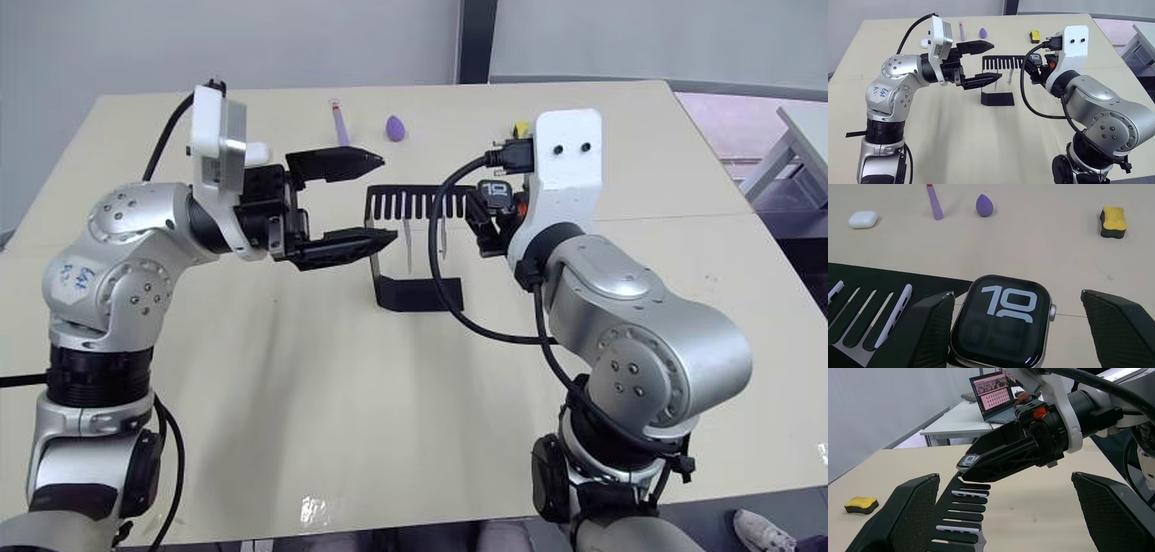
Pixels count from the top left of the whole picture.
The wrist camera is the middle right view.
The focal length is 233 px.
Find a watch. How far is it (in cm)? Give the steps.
Location: (1002, 324)
Edges: (958, 316), (1047, 335)
Span in the image = √((1047 − 958)² + (335 − 316)²) = 91 px
Real span ≈ 3.7 cm
Distance = focal length × real span ÷ span in the image = 233 × 3.7 ÷ 91 = 9.5 cm
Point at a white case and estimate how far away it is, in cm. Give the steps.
Location: (862, 220)
Edges: (848, 219), (877, 219)
Span in the image = 877 − 848 = 29 px
Real span ≈ 6.2 cm
Distance = focal length × real span ÷ span in the image = 233 × 6.2 ÷ 29 = 49.8 cm
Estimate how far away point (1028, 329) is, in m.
0.091
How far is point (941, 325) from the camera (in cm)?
8.4
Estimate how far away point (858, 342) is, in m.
0.125
